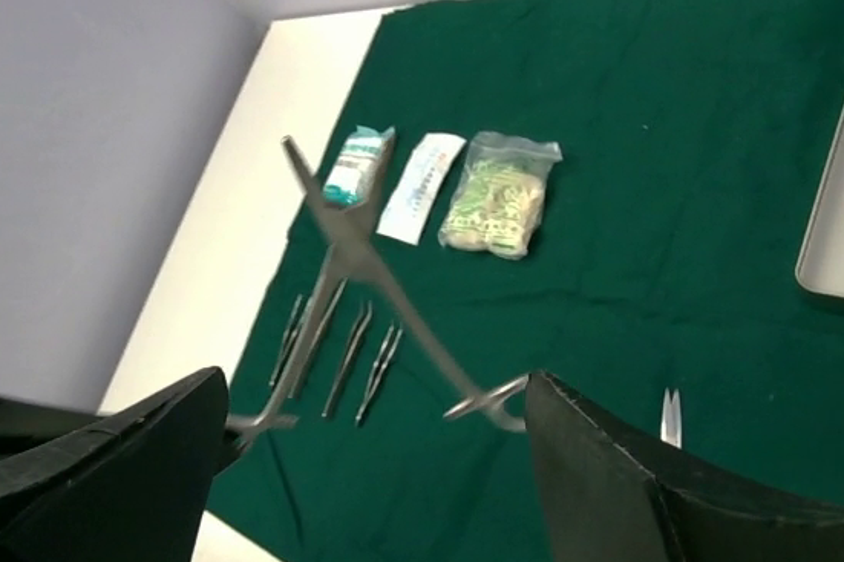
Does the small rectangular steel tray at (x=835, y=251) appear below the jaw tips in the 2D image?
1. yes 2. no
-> 2.
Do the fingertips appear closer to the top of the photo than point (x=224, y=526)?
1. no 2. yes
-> 2.
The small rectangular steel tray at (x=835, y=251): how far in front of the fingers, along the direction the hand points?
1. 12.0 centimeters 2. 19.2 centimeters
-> 2.
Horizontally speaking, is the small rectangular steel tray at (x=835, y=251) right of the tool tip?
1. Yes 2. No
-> 1.
